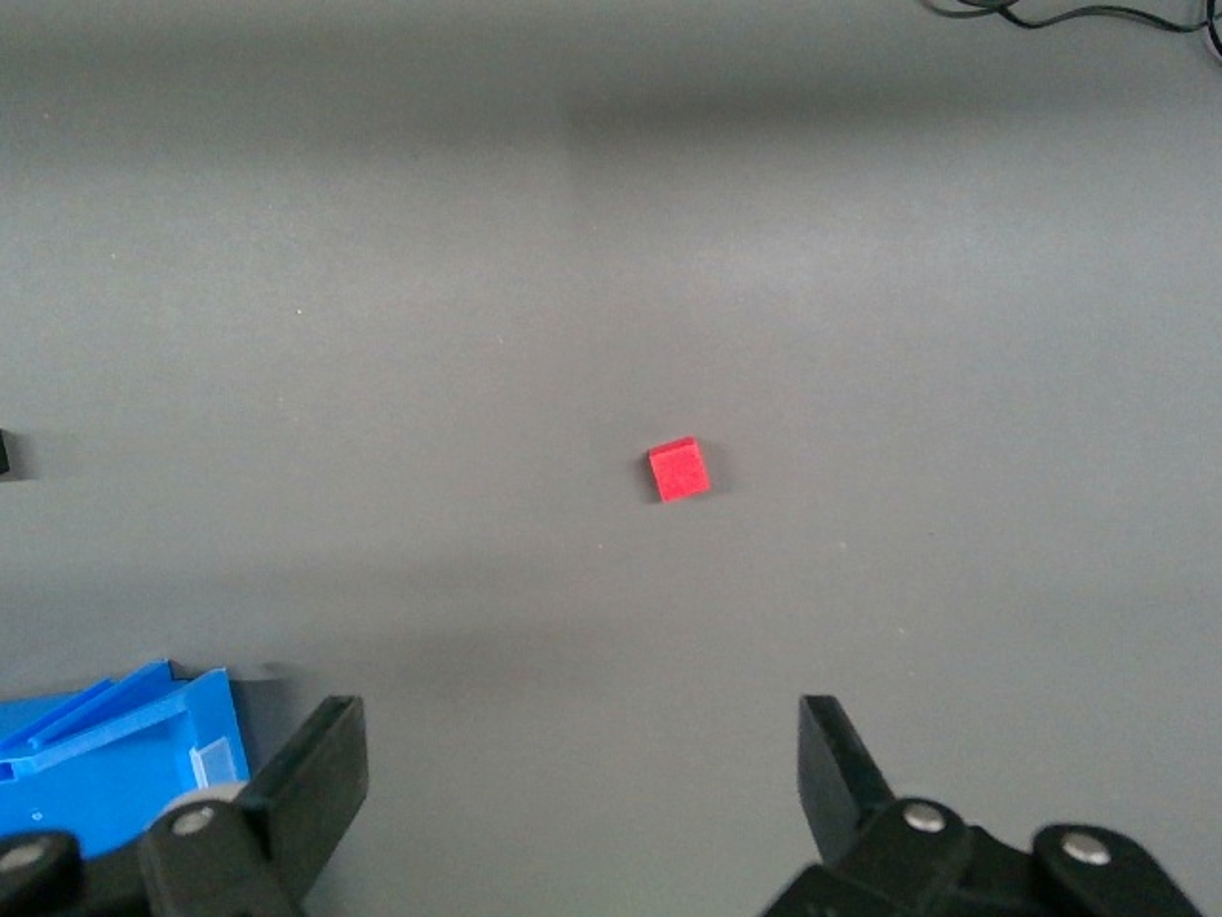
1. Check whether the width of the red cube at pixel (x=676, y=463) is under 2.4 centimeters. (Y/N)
N.
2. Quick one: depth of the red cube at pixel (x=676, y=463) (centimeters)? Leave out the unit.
55.2
